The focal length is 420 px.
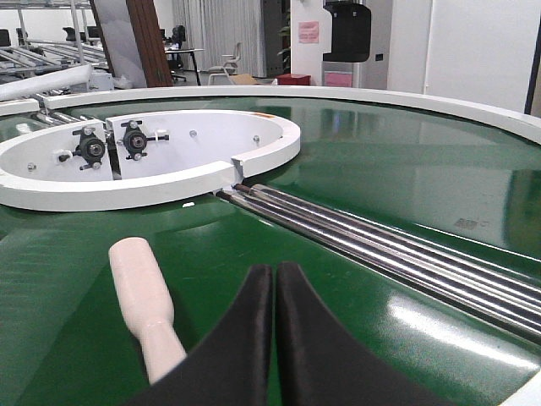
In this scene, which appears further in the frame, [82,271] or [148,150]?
[148,150]

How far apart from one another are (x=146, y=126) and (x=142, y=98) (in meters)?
0.55

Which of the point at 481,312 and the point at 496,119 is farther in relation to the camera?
the point at 496,119

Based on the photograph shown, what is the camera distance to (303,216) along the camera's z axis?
587 mm

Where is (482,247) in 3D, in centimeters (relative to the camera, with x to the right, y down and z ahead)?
(24.8, 6.8, 49.4)

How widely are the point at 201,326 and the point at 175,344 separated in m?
0.12

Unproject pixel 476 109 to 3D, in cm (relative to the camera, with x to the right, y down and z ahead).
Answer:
(54.1, -21.4, 110.9)

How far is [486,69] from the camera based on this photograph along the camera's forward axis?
2.98m

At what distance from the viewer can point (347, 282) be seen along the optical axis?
43.3 centimetres

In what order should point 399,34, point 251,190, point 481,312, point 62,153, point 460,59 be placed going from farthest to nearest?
point 399,34
point 460,59
point 62,153
point 251,190
point 481,312

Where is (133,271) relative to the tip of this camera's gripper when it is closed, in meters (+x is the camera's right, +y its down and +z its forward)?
(-0.121, 0.040, 0.242)

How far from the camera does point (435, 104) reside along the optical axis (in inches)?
48.64

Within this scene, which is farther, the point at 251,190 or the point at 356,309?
the point at 251,190

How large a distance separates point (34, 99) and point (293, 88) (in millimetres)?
915

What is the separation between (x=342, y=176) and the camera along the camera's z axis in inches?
29.32

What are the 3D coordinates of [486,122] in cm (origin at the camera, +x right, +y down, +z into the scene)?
(54.6, -17.3, 106.7)

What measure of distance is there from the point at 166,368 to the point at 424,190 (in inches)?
21.28

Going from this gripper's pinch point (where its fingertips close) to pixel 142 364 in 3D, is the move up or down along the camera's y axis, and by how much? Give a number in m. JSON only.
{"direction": "down", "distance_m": 0.109}

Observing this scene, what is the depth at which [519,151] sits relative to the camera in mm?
841

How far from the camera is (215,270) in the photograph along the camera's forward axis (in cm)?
46.2

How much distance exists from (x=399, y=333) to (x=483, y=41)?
3.16 meters

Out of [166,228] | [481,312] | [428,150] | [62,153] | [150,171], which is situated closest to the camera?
[481,312]

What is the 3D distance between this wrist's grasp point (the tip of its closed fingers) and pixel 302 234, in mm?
424

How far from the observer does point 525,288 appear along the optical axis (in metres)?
0.42

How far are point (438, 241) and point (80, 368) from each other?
40.8 cm

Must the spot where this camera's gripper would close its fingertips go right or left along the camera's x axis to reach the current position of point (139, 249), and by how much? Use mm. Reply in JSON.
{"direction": "left", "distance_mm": 126}

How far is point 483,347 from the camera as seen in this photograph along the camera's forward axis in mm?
342
